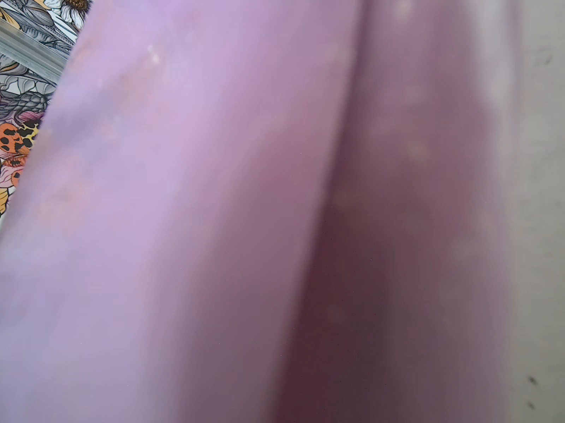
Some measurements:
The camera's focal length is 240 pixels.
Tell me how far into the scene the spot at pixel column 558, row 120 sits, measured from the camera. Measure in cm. 7.0 centimeters
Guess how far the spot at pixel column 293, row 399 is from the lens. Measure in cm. 7.1 centimeters
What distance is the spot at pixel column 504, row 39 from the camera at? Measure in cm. 8.3 centimeters
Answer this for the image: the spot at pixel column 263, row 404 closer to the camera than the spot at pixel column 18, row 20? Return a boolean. true
